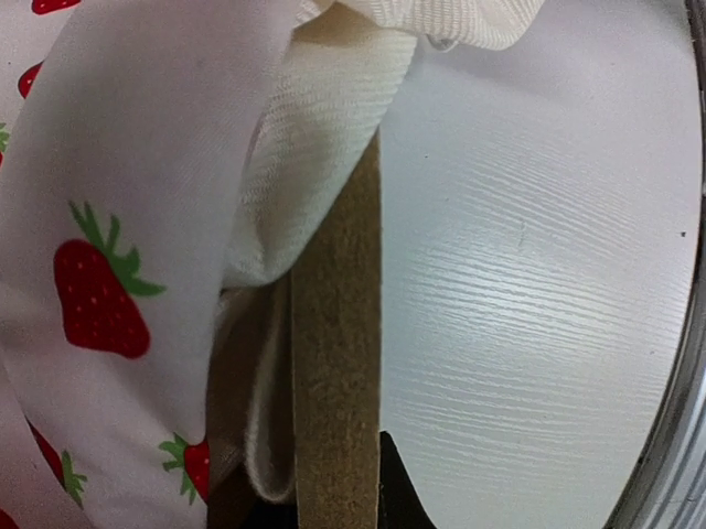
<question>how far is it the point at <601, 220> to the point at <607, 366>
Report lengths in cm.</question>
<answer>9.0 cm.</answer>
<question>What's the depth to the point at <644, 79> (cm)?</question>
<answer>19.1 cm.</answer>
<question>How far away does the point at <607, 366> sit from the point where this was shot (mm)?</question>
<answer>187 mm.</answer>
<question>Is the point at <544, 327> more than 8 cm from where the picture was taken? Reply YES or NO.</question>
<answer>YES.</answer>
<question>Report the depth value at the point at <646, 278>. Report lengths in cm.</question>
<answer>18.7 cm.</answer>
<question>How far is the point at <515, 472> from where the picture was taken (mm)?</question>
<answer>188 mm.</answer>
